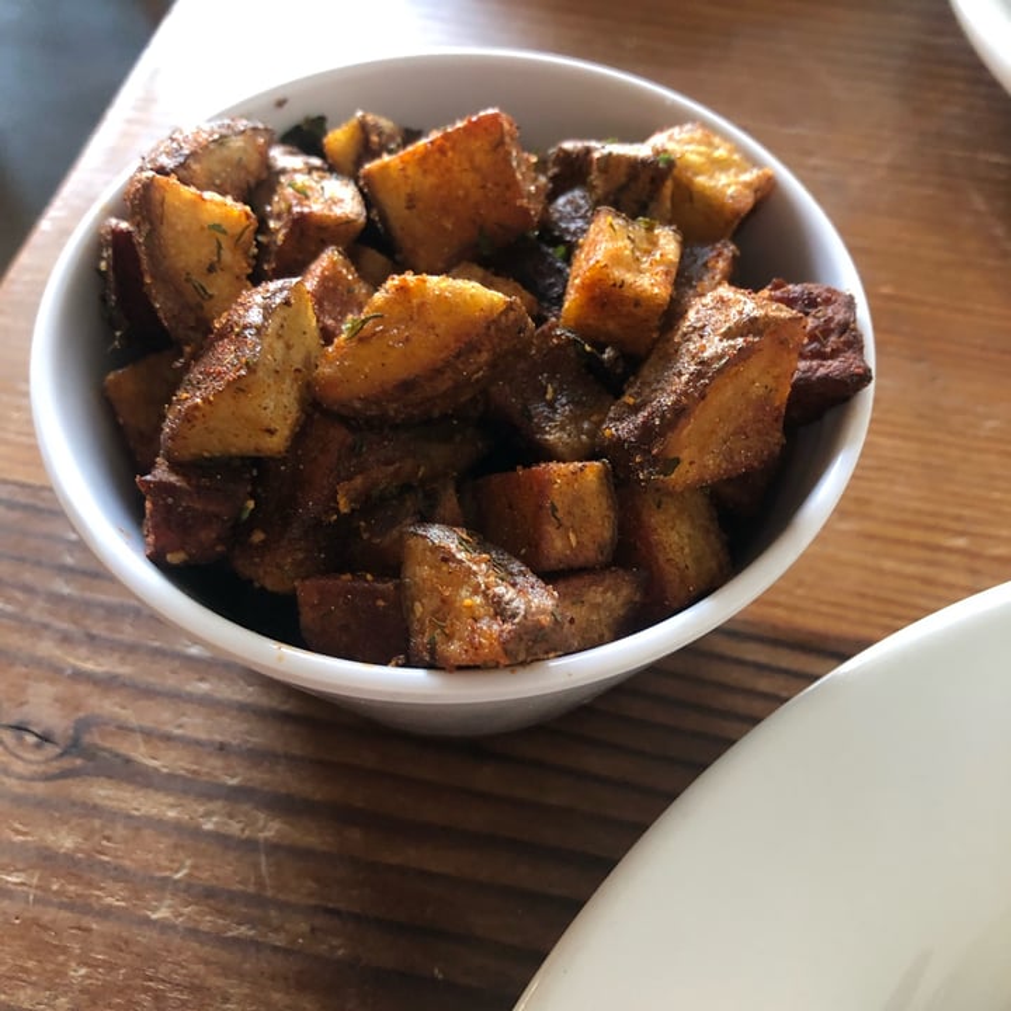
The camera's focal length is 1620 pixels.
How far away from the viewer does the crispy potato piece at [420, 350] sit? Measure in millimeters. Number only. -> 211
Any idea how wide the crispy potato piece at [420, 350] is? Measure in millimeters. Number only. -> 19
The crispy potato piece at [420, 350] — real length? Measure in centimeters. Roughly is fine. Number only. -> 3
